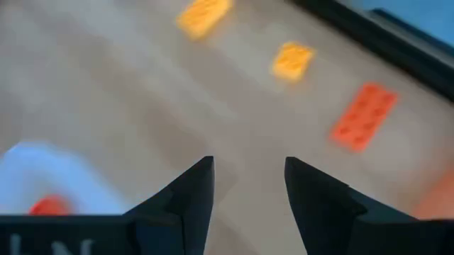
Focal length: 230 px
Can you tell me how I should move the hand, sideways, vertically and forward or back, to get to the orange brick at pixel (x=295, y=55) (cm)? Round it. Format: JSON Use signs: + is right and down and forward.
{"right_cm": 6, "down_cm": -4, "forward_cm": 17}
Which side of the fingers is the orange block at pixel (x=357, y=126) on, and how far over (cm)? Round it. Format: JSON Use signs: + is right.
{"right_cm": 13}
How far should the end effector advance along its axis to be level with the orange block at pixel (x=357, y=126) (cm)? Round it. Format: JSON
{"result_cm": 13}
